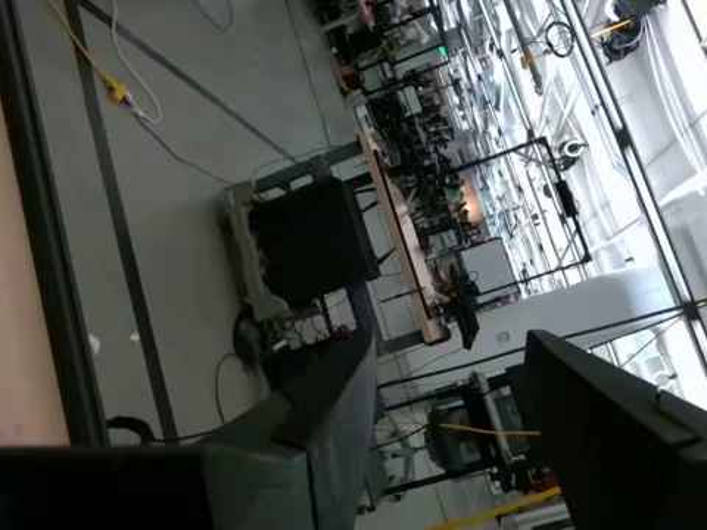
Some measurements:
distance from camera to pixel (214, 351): 2.11 m
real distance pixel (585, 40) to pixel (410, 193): 1.64 m
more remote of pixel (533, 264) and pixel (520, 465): pixel (533, 264)
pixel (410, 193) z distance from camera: 3.04 m
